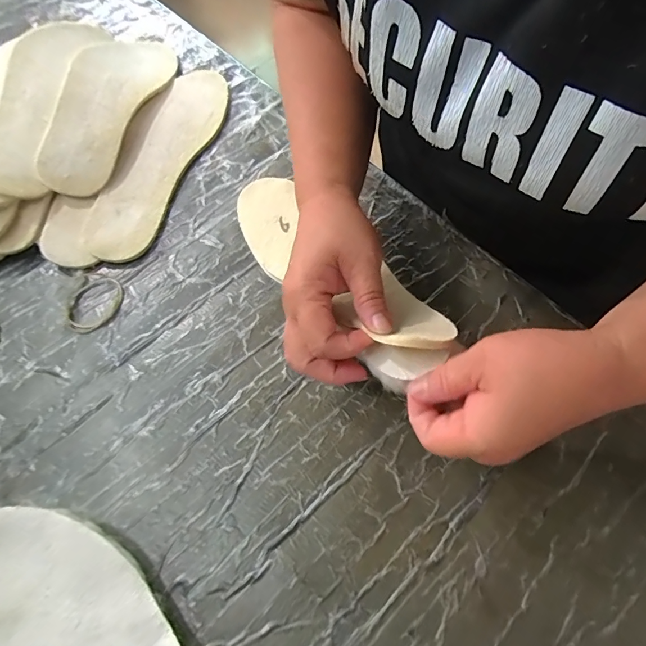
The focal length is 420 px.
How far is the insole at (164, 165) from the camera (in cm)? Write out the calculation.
Endpoints: (211, 69), (97, 259)
True size: about 24.8 cm
Size in the image = sqrt((211 - 97)^2 + (259 - 69)^2) = 222 px
Distance = focal length * true size / size in the image = 420 * 24.8 / 222 = 46.9 cm
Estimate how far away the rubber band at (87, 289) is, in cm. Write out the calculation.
Endpoints: (66, 304), (123, 304)
True size: about 5.3 cm
Size in the image = 123 - 66 = 57 px
Distance = focal length * true size / size in the image = 420 * 5.3 / 57 = 39.1 cm
